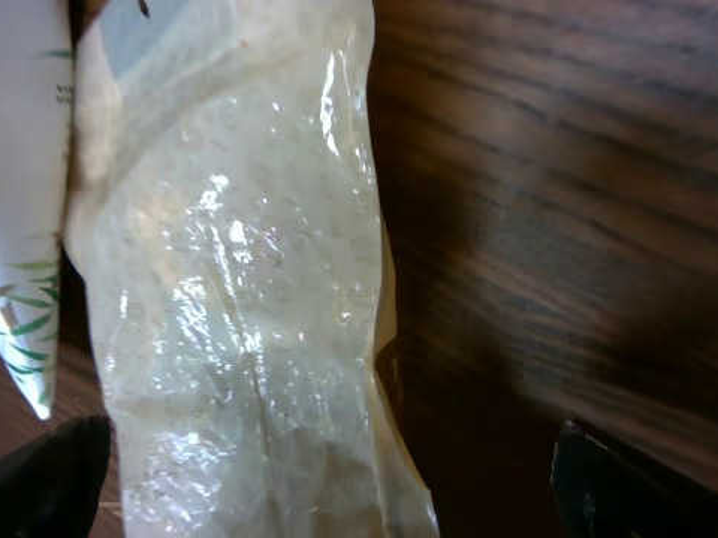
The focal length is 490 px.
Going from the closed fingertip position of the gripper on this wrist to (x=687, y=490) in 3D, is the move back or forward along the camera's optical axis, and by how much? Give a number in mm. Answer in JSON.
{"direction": "back", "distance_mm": 27}

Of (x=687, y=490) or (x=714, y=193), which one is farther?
(x=714, y=193)

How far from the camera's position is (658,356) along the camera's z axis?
0.360 ft

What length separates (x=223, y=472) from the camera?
126mm

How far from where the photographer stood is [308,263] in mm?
107

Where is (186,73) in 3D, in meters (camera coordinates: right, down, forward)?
(-0.043, -0.048, 0.117)

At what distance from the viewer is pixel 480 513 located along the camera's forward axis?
0.136 meters

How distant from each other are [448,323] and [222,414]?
0.208 feet

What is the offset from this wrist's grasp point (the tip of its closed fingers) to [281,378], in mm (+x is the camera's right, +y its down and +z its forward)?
(-12, -8, 20)

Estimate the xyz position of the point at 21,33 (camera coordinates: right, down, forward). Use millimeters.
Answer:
(-105, -74, 143)

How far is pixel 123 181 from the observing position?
12.4 cm

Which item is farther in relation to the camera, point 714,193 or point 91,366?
point 91,366

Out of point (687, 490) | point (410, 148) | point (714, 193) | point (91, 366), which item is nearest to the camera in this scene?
point (687, 490)

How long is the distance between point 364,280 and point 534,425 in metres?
0.060

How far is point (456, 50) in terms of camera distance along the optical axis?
11.5cm

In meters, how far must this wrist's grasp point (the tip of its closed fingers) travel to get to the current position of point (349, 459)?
0.020

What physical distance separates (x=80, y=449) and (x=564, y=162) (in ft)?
0.372

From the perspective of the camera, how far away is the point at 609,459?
0.260ft

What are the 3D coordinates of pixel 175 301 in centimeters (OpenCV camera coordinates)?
(-4.8, 0.8, 12.3)

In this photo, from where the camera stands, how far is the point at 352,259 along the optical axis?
0.343ft

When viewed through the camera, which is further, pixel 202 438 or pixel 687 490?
pixel 202 438

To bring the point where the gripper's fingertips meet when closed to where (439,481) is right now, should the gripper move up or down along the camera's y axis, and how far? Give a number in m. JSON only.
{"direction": "down", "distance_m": 0.026}

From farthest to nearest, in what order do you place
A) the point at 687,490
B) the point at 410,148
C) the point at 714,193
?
1. the point at 410,148
2. the point at 714,193
3. the point at 687,490

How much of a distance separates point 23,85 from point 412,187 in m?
0.129

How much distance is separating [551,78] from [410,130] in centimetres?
3.3

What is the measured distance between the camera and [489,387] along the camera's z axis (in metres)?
0.127

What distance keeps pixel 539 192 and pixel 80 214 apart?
147 mm
